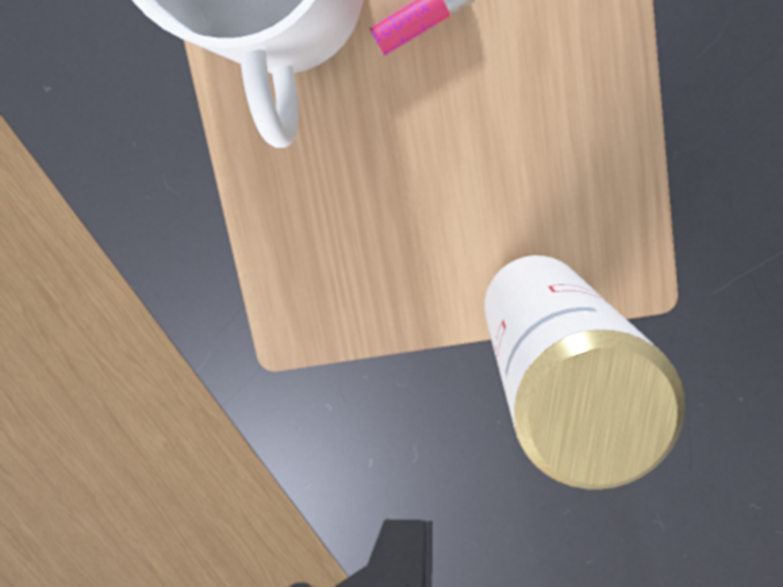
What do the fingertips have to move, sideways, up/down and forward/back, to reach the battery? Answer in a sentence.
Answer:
5.8 cm left, 13.8 cm up and 18.3 cm forward to get there.
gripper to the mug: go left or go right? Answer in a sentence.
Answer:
The answer is left.
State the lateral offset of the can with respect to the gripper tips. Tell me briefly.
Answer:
Should be 0.8 cm left.
